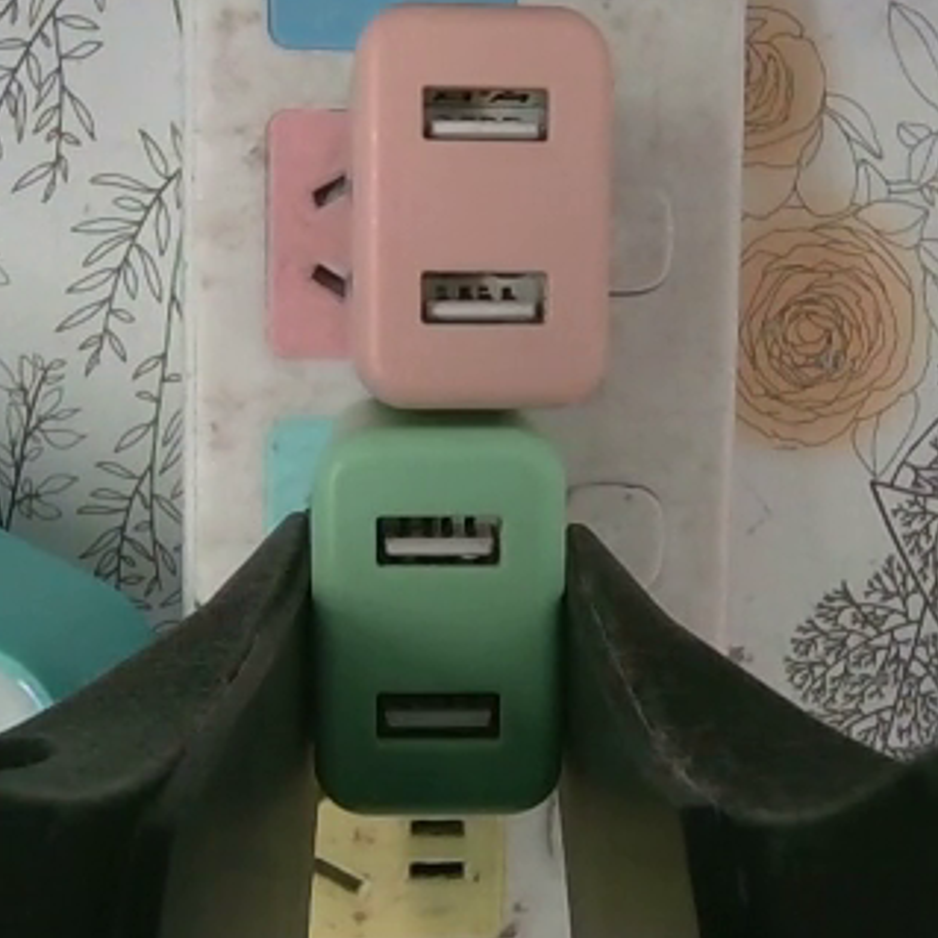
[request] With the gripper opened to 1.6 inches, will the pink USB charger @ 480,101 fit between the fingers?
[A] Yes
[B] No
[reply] [A]
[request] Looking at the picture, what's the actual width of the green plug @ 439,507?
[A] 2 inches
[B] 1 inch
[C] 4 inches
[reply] [B]
